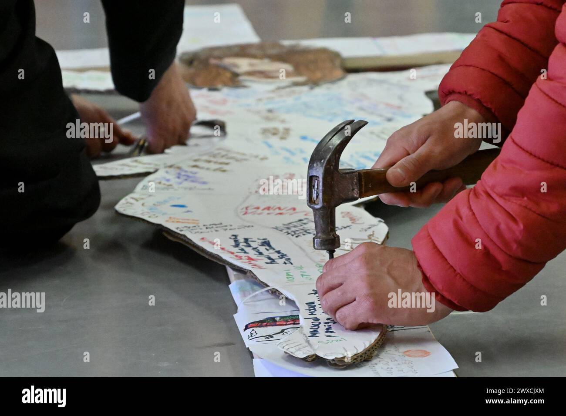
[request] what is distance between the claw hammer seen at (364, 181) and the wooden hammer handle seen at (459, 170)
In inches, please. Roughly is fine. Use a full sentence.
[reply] The 3D distance between the claw hammer seen at (364, 181) and the wooden hammer handle seen at (459, 170) comes to 5 in.
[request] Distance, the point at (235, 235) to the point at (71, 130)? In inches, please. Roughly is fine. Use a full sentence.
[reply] Between the point at (235, 235) and the point at (71, 130), the distance is 9 in.
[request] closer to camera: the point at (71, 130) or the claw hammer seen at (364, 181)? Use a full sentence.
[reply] Comparing the point at (71, 130) with the claw hammer seen at (364, 181), the nearer to the camera is the claw hammer seen at (364, 181).
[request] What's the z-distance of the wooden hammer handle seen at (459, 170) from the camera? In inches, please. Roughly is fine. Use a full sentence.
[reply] The wooden hammer handle seen at (459, 170) lies at roughly 46 in from the camera.
